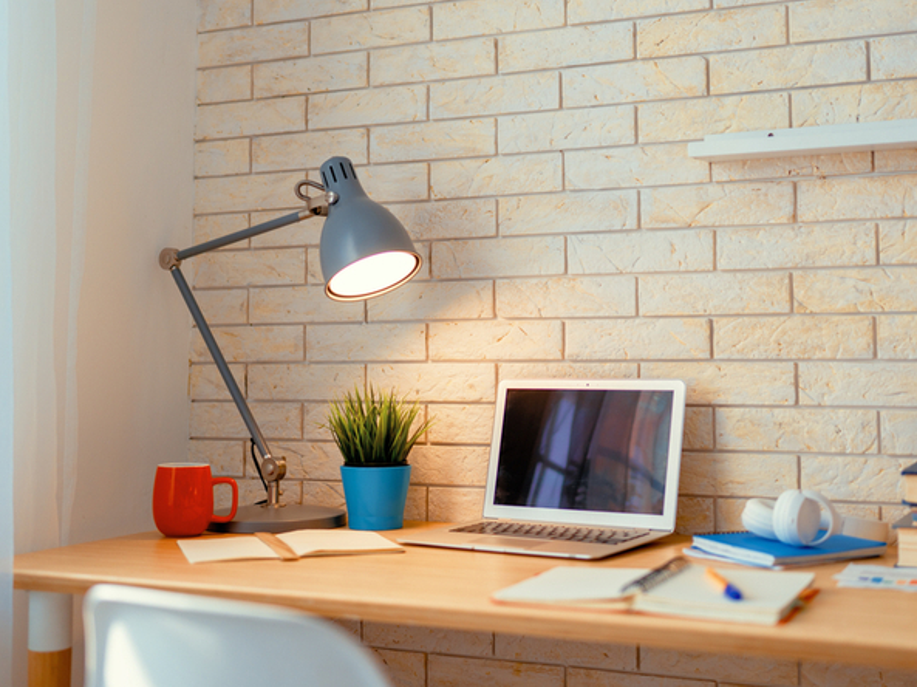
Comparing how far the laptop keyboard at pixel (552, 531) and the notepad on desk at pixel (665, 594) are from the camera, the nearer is the notepad on desk.
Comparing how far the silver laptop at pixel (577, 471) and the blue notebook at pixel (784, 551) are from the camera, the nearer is the blue notebook.
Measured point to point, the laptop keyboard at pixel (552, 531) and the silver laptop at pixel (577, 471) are 0.12 m apart.
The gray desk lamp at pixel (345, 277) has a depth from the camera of 2.10 m.
